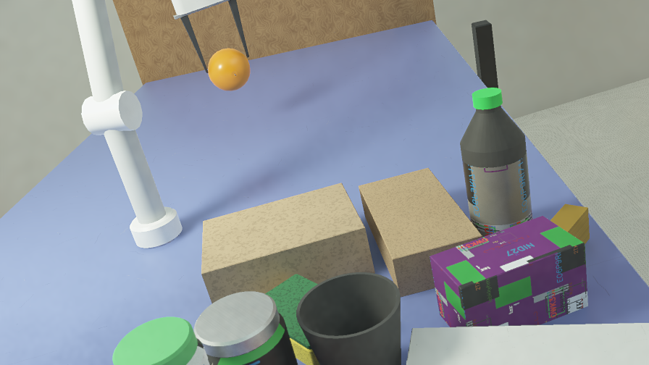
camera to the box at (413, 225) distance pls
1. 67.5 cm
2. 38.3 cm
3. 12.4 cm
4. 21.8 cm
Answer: 1. 67.5 cm
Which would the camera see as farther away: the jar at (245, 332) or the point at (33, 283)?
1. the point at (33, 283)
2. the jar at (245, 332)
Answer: 1. the point at (33, 283)
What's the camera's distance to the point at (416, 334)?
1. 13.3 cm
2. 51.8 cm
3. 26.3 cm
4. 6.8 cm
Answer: 2. 51.8 cm
